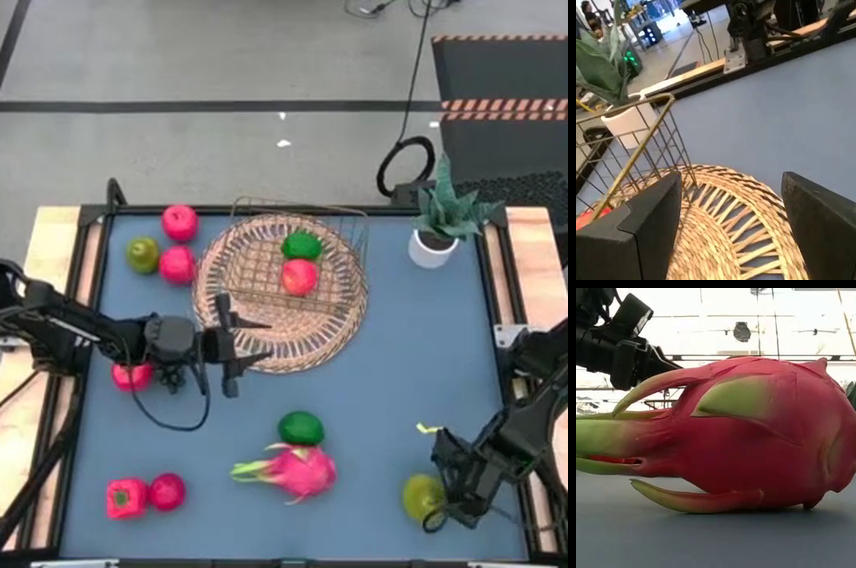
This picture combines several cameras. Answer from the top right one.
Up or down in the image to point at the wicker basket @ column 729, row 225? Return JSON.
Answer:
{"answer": "down"}
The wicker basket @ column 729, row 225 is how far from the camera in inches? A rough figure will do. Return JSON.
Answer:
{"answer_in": 10}
